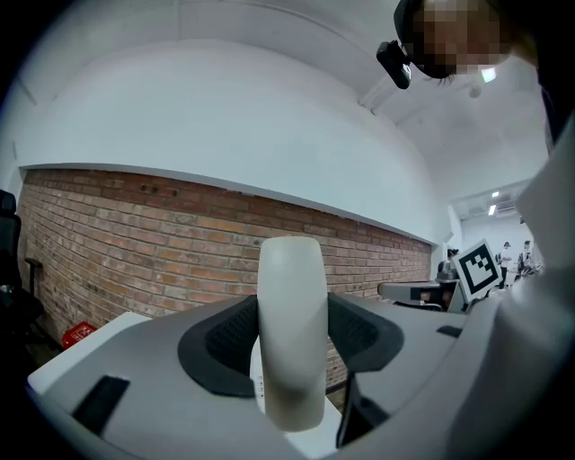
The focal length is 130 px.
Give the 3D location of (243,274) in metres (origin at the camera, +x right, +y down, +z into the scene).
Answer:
(-0.212, 0.216, 0.607)

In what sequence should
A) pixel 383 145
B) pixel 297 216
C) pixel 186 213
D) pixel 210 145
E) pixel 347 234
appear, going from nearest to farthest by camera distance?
pixel 210 145 < pixel 186 213 < pixel 297 216 < pixel 347 234 < pixel 383 145

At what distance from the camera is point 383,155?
98.0cm

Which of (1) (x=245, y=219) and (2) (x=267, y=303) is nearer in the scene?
(2) (x=267, y=303)

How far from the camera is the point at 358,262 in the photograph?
0.871 meters

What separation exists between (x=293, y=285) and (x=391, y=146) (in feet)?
5.689

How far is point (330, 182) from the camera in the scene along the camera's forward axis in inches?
27.12

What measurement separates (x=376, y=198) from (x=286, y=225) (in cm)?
66.0

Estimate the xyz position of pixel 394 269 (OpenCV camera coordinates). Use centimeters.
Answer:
(98.1, 38.1, 104.2)

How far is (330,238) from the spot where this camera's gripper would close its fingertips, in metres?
0.742

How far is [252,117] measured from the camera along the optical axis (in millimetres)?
579

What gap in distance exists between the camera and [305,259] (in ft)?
0.299

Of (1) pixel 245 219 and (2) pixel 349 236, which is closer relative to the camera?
(1) pixel 245 219

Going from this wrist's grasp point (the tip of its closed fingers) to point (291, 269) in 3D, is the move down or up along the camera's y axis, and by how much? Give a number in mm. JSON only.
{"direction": "up", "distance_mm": 27}

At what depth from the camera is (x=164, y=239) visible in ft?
1.620

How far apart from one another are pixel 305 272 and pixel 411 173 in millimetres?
1912

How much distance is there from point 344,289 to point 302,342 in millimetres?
871

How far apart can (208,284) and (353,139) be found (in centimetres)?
128.2

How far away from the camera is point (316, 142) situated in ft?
2.303

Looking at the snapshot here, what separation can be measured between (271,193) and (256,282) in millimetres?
429

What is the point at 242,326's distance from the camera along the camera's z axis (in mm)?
65

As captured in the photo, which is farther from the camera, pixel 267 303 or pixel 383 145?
pixel 383 145

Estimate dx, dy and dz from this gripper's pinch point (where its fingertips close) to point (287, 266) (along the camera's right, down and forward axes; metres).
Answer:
(-0.009, -0.029, -0.023)

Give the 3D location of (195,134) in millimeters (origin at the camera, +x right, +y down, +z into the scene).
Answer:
(-421, -428, 467)

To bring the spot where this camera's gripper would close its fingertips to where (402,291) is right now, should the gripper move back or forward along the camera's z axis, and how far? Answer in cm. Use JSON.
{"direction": "forward", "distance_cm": 5.0}

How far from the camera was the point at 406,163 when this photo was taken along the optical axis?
1.188 meters

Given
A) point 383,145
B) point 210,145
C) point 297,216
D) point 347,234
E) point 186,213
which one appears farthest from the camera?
point 383,145
